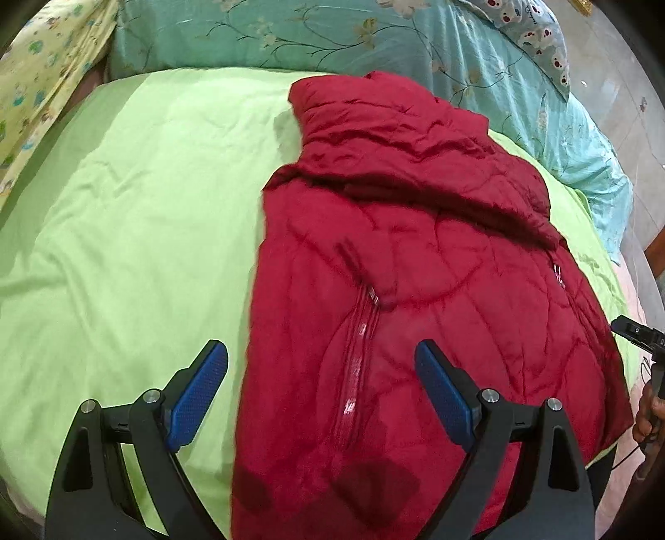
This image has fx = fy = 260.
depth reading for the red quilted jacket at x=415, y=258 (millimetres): 200
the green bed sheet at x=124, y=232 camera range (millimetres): 184
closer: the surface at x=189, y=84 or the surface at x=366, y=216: surface at x=366, y=216
